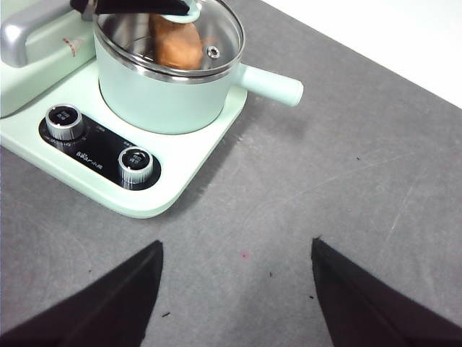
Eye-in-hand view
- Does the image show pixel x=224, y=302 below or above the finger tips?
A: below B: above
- A
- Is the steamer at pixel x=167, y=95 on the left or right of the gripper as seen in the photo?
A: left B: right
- A
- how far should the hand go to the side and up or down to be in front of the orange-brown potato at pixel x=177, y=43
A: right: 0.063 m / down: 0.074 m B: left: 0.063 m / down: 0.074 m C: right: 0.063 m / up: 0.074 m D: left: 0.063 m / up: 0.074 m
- D
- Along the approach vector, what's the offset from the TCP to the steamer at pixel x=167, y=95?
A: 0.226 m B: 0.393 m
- A
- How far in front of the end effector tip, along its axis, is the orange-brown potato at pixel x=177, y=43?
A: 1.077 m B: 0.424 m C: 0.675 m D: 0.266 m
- D
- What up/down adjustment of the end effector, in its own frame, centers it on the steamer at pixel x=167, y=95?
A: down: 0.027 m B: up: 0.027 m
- B
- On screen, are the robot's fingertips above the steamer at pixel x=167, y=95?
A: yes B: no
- B
